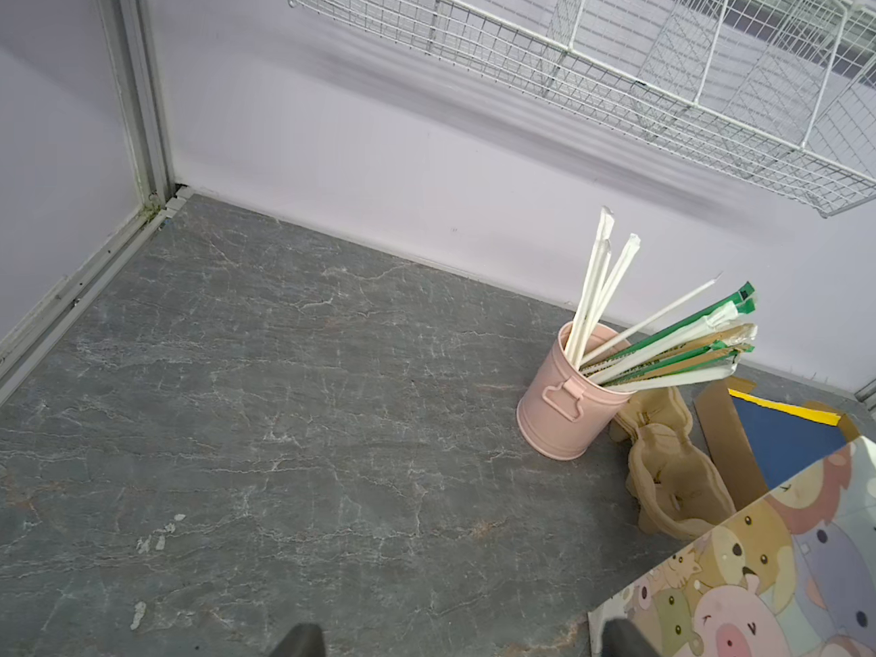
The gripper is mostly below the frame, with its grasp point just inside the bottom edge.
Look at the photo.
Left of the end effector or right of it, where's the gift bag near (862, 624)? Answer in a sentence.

With respect to the fingers, the gift bag near (862, 624) is located on the right.

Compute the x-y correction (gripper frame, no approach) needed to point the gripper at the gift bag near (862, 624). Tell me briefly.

Go 0.184 m to the right and 0.091 m down.

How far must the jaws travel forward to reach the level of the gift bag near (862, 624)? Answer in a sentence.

Counting only the direction the gripper points, the gift bag near (862, 624) is ahead of the jaw tips by 0.075 m.

